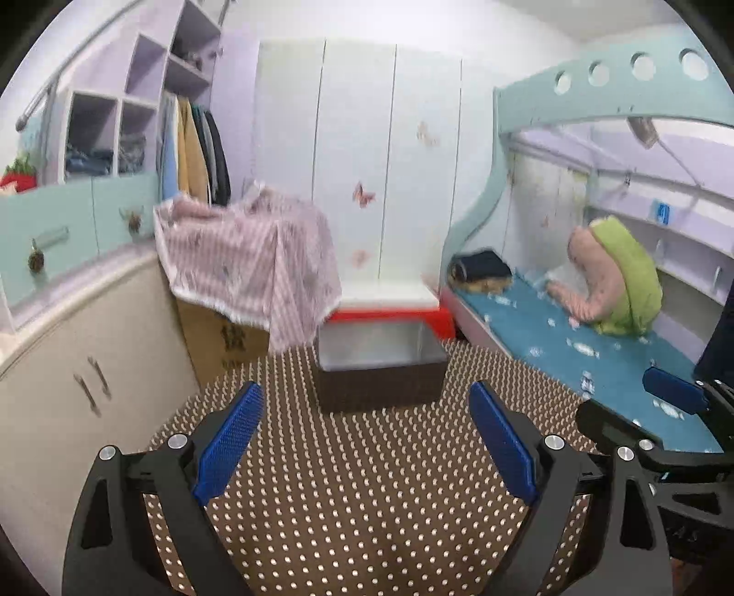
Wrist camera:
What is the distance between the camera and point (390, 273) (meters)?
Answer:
1.686 m
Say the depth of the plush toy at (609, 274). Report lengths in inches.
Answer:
40.1 in
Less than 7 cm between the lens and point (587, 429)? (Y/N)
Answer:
N
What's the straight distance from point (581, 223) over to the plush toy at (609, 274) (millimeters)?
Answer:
871 mm
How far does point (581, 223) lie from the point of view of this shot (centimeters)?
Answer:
162.3 cm
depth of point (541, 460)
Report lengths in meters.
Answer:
0.064 m
